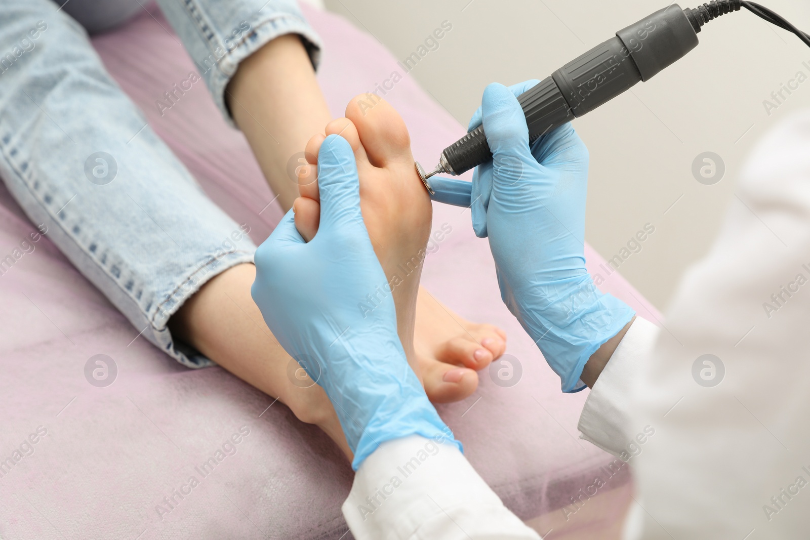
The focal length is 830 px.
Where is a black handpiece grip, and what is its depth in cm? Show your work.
Pixel: (588, 82)
Endpoints: (445, 167), (690, 24)
Span in the image = sqrt((690 - 445)**2 + (167 - 24)**2) = 284 px
Physical span ~ 15.5 cm
Distance = focal length * physical span / span in the image = 830 * 15.5 / 284 = 45.3 cm
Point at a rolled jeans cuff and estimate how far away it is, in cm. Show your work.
Pixel: (180, 298)
Endpoints: (160, 348), (248, 240)
Span in the image = sqrt((248 - 160)**2 + (348 - 240)**2) = 139 px
Physical span ~ 9.1 cm
Distance = focal length * physical span / span in the image = 830 * 9.1 / 139 = 54.3 cm
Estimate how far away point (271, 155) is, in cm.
59.9
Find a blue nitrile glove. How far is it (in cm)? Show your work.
Pixel: (336, 315)
Endpoints: (322, 145), (382, 441)
Span in the image = sqrt((382 - 322)**2 + (441 - 145)**2) = 302 px
Physical span ~ 16.8 cm
Distance = focal length * physical span / span in the image = 830 * 16.8 / 302 = 46.2 cm
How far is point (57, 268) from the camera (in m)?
0.595
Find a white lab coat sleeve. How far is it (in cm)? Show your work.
Pixel: (617, 391)
Endpoints: (598, 446), (643, 320)
Span in the image = sqrt((643 - 598)**2 + (446 - 320)**2) = 134 px
Physical span ~ 7.9 cm
Distance = focal length * physical span / span in the image = 830 * 7.9 / 134 = 48.9 cm
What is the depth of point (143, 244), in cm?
54.2
